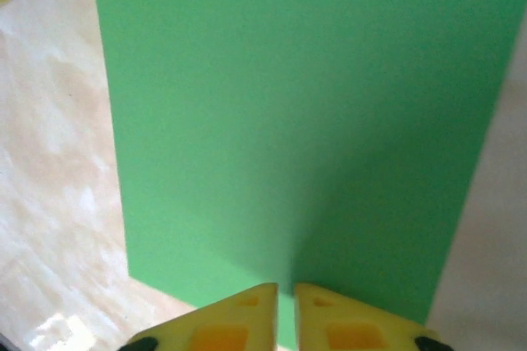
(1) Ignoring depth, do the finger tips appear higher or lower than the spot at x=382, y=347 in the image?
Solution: In the image, the finger tips appear higher than the spot at x=382, y=347.
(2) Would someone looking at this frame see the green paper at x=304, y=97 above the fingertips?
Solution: Yes.
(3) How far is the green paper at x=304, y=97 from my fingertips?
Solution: Around 54 mm, I'd say.
